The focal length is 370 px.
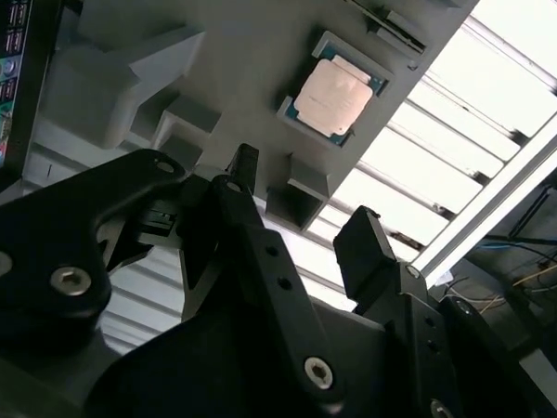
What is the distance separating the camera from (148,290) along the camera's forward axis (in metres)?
0.38

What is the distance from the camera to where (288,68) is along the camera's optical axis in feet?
0.83

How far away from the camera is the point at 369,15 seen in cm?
21.2

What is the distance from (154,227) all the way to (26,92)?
22.7cm

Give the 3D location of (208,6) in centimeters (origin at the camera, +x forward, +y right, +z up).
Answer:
(23.6, -4.5, 13.1)

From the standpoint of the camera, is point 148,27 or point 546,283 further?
point 546,283

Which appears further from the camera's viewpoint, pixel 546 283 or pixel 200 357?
pixel 546 283

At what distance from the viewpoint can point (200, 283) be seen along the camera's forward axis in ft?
0.33

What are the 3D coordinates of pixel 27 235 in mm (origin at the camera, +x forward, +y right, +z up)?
(65, -45, -5)

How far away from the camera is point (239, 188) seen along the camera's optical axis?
11.4 centimetres

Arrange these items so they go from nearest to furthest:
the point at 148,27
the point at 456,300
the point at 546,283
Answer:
the point at 456,300 < the point at 148,27 < the point at 546,283

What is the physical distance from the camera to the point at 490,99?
10.48 inches

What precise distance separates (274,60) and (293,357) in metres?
0.23

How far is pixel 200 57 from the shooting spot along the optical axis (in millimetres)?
252

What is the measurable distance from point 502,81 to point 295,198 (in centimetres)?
17.3

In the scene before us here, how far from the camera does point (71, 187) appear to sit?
0.08 metres

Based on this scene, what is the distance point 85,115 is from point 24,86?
6.67 inches

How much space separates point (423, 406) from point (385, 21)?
21.6 cm

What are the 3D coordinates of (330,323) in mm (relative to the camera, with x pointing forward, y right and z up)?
(83, 12, -26)

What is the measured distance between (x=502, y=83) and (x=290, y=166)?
16.3cm

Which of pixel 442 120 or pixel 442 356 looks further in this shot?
pixel 442 120

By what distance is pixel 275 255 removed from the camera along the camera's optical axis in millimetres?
87

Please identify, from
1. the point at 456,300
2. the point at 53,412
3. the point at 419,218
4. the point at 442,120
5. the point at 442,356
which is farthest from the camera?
the point at 419,218
